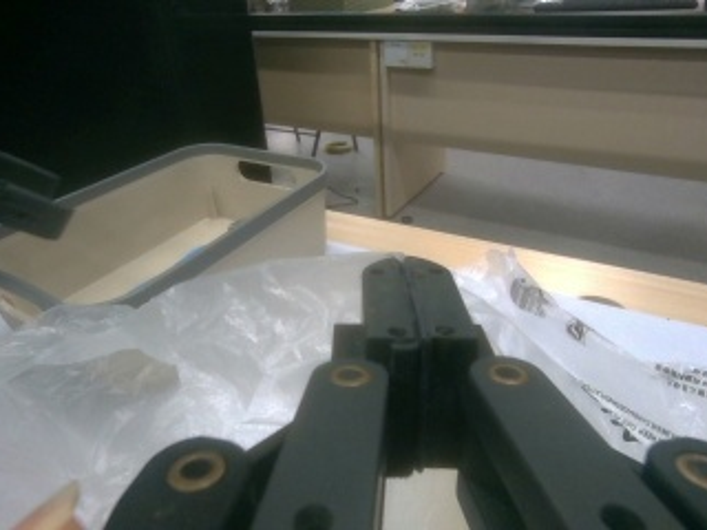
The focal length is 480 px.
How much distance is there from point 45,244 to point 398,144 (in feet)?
5.335

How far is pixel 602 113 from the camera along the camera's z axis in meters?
1.410

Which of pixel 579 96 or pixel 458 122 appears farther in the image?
pixel 458 122

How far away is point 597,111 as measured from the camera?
1.412 m

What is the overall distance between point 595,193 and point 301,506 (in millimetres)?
2373

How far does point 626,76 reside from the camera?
4.344 feet

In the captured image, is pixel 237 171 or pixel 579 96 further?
pixel 579 96

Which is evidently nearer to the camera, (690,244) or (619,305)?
(619,305)

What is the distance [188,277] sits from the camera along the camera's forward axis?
32.9cm

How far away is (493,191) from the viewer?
2.202m

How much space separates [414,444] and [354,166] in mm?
2488

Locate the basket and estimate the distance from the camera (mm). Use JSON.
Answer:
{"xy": [268, 232], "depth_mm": 393}

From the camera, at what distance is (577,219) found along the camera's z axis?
1942 mm

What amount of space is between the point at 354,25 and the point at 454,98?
1.333 ft

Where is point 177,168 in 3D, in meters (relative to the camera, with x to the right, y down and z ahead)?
(-0.191, -0.105, 0.524)

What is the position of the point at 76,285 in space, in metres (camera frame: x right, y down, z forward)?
(-0.263, 0.020, 0.457)

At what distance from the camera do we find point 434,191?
88.04 inches

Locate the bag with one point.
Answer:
[169, 341]

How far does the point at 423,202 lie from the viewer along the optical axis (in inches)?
84.37
